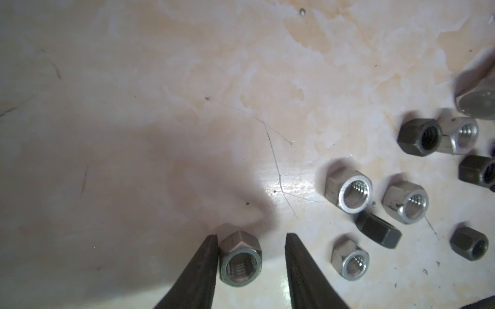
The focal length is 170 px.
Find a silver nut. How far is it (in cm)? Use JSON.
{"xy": [239, 247], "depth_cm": 9.3}
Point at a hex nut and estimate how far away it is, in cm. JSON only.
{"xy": [420, 133], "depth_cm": 10.7}
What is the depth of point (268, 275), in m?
0.114
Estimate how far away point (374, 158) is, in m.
0.117
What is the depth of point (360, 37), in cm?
10.1
